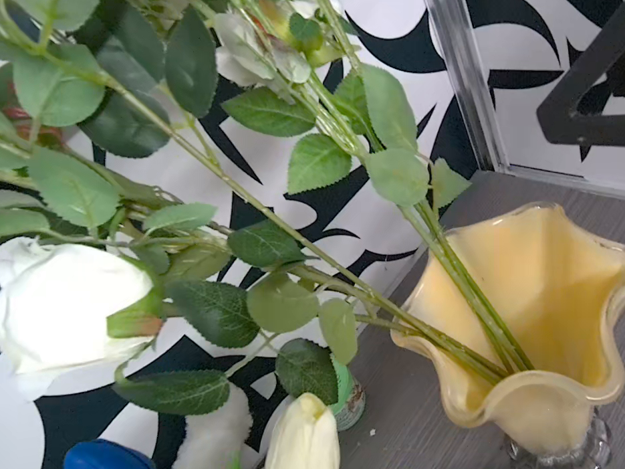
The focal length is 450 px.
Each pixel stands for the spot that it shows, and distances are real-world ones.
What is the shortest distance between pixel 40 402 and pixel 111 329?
0.307 meters

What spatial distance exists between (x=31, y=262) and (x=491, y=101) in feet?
1.965

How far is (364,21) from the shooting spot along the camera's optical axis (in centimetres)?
55.3

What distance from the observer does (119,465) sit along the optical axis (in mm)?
244

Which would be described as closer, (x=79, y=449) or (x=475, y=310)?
(x=79, y=449)

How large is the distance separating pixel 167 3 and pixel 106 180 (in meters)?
0.114

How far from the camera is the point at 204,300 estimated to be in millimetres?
221

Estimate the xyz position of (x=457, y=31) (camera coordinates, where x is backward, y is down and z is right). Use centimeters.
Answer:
(-58.9, -24.6, 19.3)

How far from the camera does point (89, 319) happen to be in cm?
19.3

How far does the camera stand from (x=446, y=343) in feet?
0.938

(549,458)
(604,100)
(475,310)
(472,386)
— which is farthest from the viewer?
(549,458)

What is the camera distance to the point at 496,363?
0.305 metres

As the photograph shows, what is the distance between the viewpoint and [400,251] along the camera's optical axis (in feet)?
2.197

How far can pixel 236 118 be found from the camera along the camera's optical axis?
0.945ft

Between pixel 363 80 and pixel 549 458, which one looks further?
pixel 549 458

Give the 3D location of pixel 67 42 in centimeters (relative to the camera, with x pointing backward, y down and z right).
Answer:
(-21.2, -7.4, -10.0)

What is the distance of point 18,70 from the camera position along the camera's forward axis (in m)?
0.203

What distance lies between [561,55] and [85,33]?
50.7 centimetres

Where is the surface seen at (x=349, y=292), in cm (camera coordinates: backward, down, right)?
(-27.0, 3.4, 2.4)

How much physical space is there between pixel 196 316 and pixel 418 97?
501mm

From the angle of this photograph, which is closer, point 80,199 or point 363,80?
point 80,199

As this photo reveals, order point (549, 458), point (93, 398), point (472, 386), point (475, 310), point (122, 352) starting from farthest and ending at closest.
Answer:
1. point (93, 398)
2. point (549, 458)
3. point (475, 310)
4. point (472, 386)
5. point (122, 352)

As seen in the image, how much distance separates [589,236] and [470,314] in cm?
9.6
